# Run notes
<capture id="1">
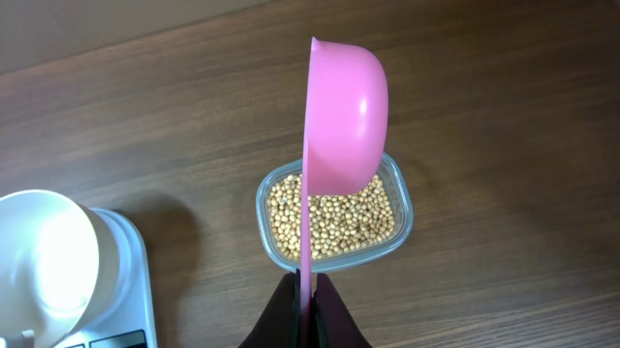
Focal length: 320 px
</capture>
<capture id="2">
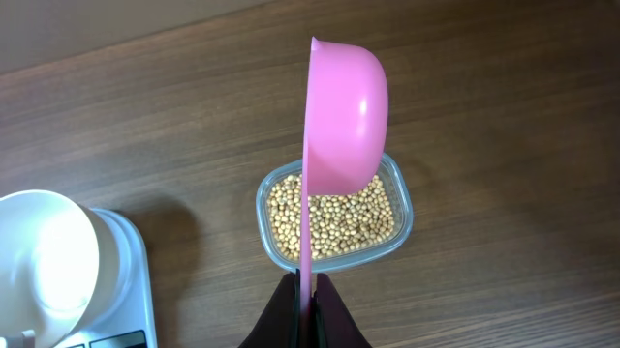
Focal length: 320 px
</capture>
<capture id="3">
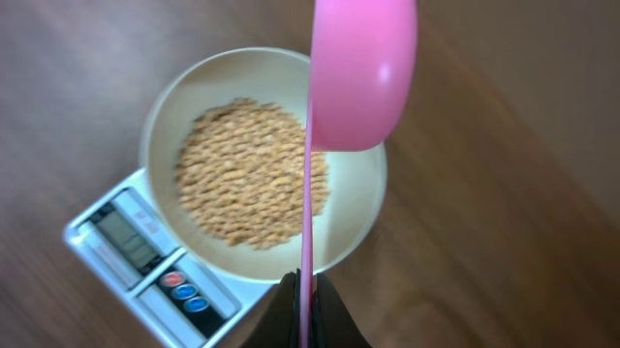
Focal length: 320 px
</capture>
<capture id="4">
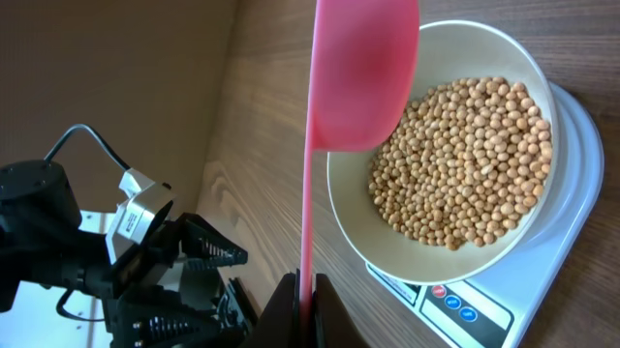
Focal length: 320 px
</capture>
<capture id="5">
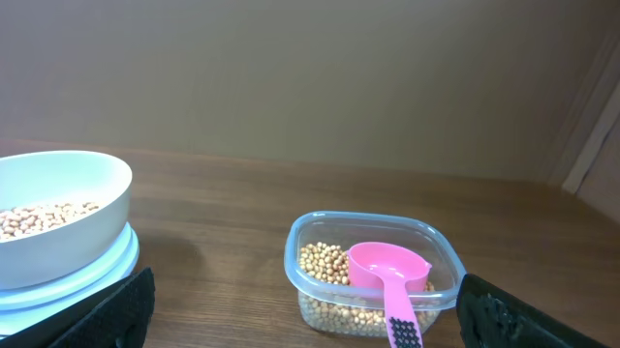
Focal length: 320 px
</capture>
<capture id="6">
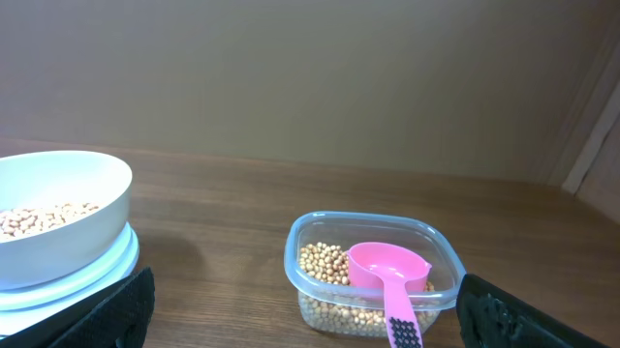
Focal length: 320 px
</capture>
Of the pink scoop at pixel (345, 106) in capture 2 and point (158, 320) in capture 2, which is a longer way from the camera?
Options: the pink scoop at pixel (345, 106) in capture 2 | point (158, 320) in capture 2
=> point (158, 320) in capture 2
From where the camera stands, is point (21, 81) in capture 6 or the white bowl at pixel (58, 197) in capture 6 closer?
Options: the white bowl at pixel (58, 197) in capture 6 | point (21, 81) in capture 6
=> the white bowl at pixel (58, 197) in capture 6
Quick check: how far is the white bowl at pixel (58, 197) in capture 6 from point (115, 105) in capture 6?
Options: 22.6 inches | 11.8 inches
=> 11.8 inches
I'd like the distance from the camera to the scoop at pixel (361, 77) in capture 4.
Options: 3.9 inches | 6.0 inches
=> 3.9 inches
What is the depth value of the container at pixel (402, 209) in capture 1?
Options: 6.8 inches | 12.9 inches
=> 12.9 inches
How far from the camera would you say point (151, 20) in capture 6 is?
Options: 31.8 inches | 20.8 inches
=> 20.8 inches
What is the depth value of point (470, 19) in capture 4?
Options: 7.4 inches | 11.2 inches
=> 11.2 inches
